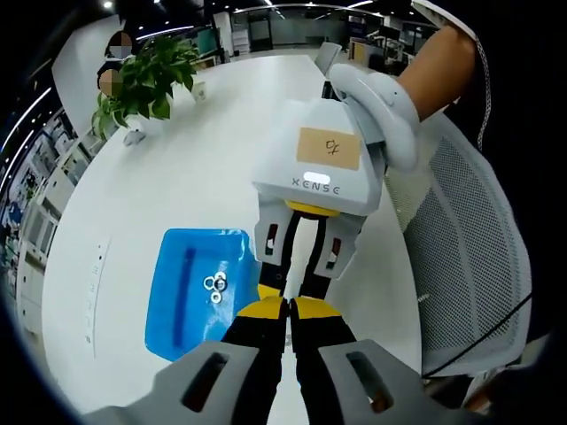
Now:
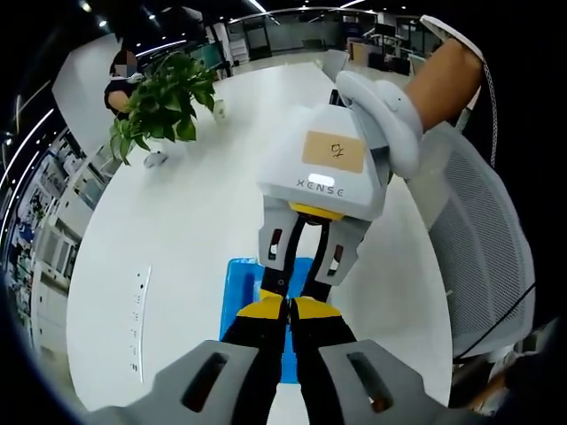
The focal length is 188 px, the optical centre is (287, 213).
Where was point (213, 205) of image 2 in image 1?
[173, 180]
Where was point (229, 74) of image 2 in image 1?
[222, 61]
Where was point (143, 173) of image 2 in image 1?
[121, 151]
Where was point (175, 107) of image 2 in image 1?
[150, 84]
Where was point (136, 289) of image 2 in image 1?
[96, 260]
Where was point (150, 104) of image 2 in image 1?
[130, 81]
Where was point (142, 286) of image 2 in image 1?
[100, 257]
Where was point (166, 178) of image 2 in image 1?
[140, 155]
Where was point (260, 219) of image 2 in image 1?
[211, 194]
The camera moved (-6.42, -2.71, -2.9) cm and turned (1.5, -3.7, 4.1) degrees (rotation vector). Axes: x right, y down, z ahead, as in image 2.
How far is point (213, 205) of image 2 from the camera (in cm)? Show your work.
Match in image 1: (173, 180)
Lens distortion: too large to triangulate
Depth ≈ 38.9 cm
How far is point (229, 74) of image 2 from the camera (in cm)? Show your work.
Match in image 1: (222, 61)
Lens distortion: too large to triangulate
Depth ≈ 132.7 cm
